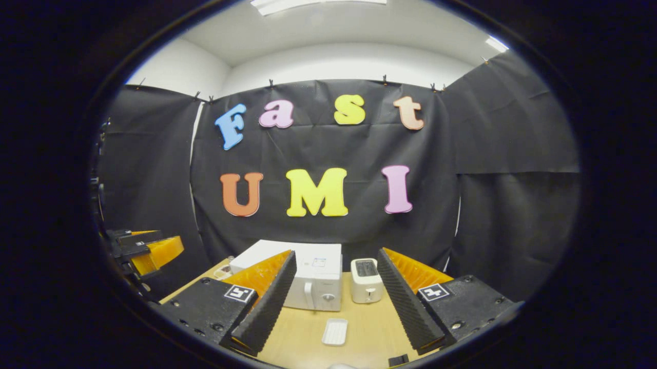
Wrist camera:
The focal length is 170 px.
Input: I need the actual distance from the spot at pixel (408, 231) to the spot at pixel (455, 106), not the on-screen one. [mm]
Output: 1008 mm
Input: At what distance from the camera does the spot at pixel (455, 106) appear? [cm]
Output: 72.7 cm
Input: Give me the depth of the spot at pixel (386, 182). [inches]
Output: 35.7 in
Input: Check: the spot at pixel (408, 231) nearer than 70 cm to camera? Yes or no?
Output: no
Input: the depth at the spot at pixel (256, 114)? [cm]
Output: 96.0 cm
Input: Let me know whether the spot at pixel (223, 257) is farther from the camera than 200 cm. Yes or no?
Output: no
